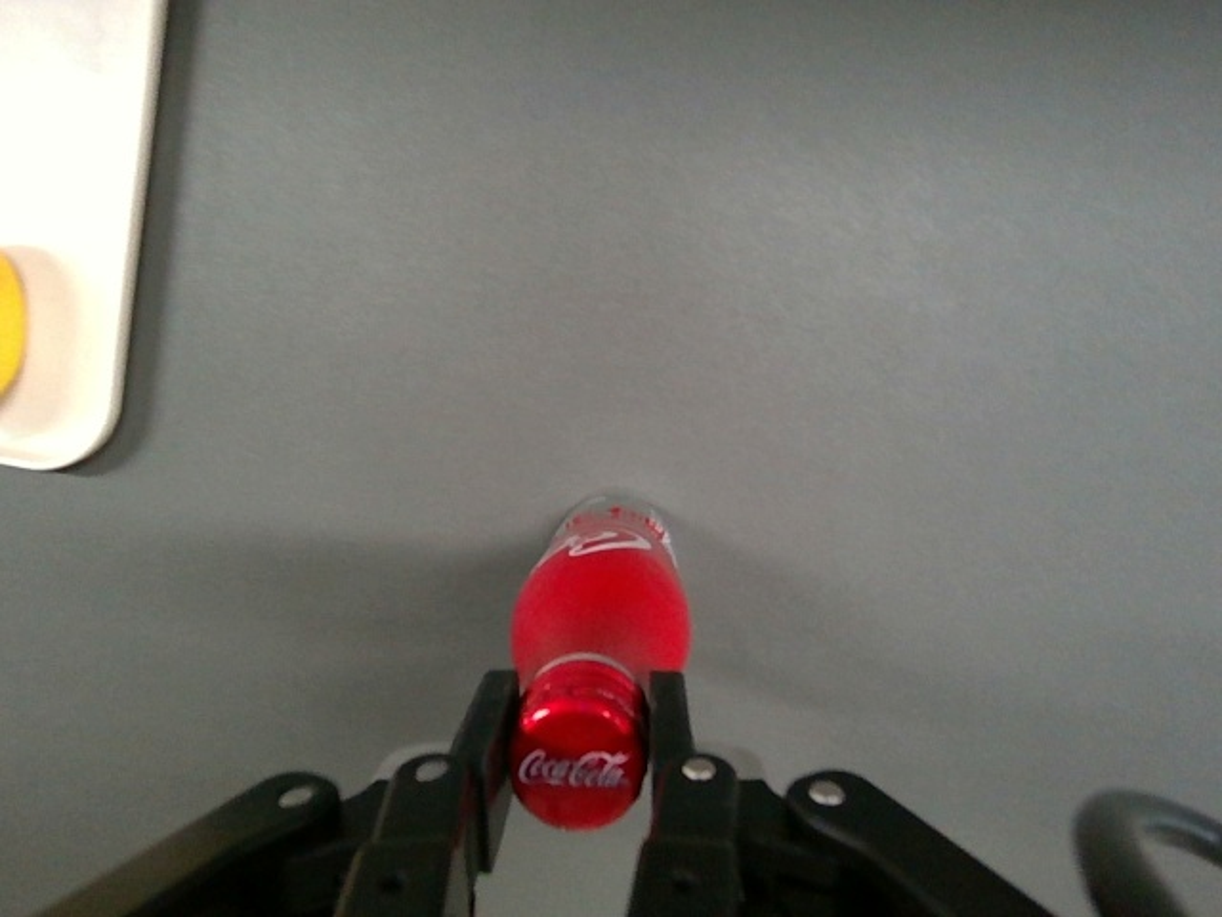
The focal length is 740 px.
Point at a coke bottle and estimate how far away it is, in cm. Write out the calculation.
Location: (600, 612)
Endpoints: (513, 660), (683, 663)
Span in the image = sqrt((683 - 513)^2 + (663 - 660)^2) = 170 px
True span: about 4.2 cm
Distance from the camera = focal length * true span / span in the image = 740 * 4.2 / 170 = 18.3 cm
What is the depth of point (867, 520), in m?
0.310
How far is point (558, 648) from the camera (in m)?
0.162
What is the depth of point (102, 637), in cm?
33.0
